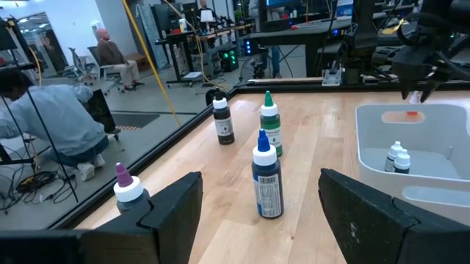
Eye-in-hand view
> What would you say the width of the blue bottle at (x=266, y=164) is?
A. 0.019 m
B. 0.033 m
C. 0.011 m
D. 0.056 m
B
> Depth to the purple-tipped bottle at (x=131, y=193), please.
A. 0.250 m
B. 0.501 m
A
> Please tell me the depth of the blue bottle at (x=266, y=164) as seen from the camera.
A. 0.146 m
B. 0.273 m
B
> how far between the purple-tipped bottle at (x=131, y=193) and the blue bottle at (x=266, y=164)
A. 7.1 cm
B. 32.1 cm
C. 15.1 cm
C
